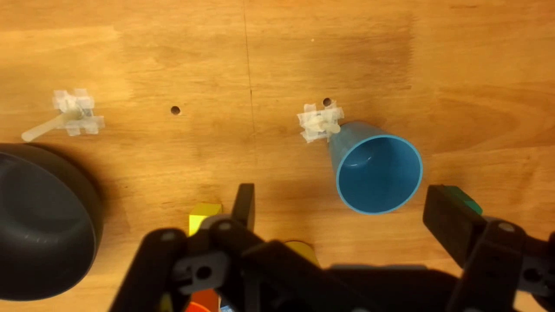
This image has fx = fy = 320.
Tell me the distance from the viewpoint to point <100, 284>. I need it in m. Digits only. 0.410
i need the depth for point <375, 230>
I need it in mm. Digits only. 401
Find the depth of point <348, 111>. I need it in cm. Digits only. 34.2
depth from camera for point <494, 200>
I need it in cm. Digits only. 39.4
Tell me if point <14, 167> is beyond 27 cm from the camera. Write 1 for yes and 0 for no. 1
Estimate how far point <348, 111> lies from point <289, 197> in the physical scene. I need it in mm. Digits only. 121
